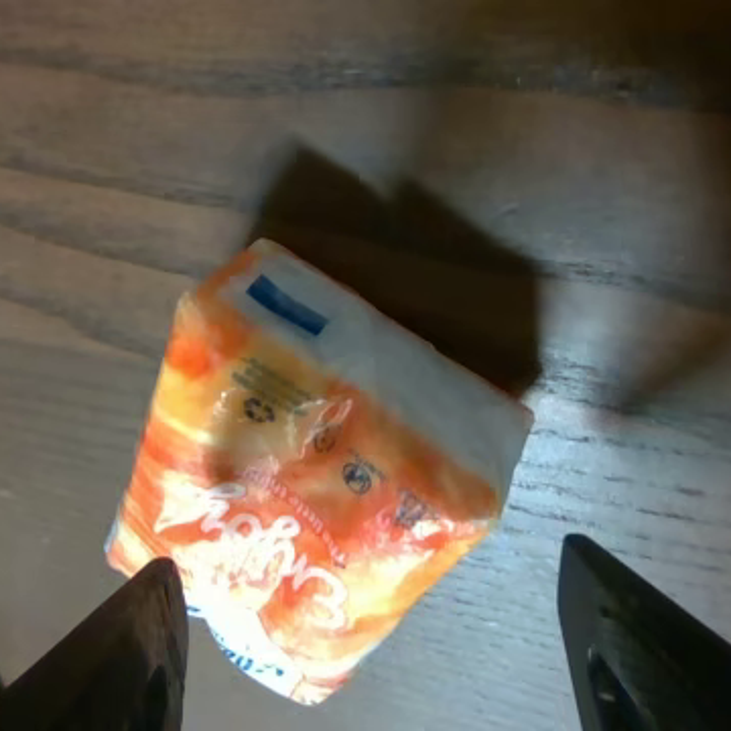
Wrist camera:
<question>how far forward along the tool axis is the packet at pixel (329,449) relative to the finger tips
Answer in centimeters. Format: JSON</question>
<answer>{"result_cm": 0.5}</answer>
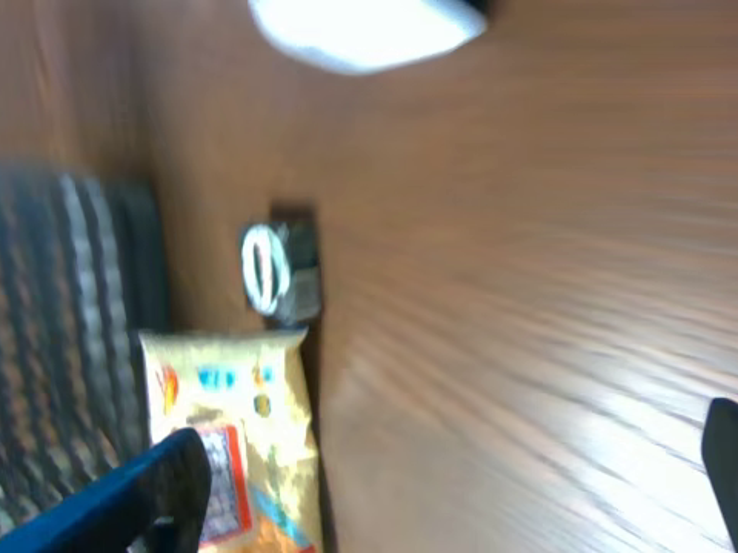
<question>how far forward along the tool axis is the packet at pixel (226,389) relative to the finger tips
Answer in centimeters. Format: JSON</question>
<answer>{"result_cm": 19.6}</answer>
